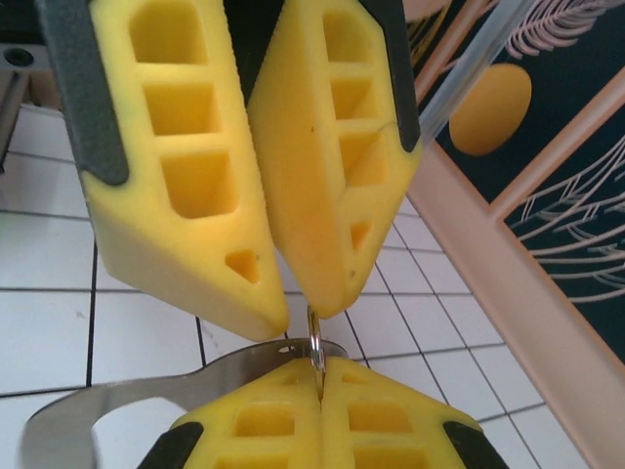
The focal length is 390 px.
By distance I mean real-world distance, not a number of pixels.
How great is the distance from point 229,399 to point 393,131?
0.200 ft

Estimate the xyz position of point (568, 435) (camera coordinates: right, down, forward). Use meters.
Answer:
(0.370, 0.283, 0.550)

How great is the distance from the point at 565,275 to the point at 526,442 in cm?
26.1

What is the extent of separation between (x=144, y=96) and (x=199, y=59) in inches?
0.49

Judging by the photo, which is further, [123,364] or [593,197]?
[593,197]

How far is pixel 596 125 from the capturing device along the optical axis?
1.927 ft

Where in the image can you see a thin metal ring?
(315, 342)

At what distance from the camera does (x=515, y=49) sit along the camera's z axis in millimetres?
710

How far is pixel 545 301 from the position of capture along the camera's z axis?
0.625m

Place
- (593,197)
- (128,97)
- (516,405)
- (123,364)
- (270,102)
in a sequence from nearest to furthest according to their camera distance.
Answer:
1. (128,97)
2. (270,102)
3. (123,364)
4. (516,405)
5. (593,197)

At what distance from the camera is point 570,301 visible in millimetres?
594

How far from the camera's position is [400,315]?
568 mm

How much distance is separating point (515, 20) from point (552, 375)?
2.058 ft

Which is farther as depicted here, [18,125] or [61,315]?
[18,125]

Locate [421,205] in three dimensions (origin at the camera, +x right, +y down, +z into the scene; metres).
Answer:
(0.247, -0.074, 0.872)

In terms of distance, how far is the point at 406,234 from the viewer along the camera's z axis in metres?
0.743

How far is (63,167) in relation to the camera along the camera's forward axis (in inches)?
18.68

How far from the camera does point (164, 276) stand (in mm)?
66
